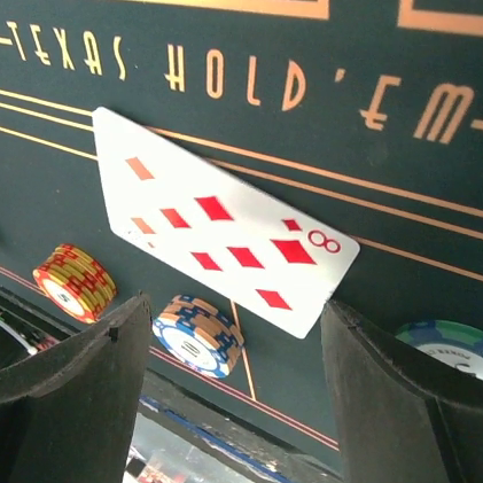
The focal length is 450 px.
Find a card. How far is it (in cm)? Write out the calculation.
Pixel: (263, 254)
Endpoints: (100, 167), (331, 292)
Span in pixels = √((331 - 100)² + (292 - 167)²) = 263 px
Physical span ≈ 9.2 cm
Distance from the camera = focal length × physical span / span in pixels = 450 × 9.2 / 263 = 15.7 cm
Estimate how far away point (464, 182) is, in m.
0.092
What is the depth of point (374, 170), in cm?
10.1
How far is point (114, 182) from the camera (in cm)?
16.5
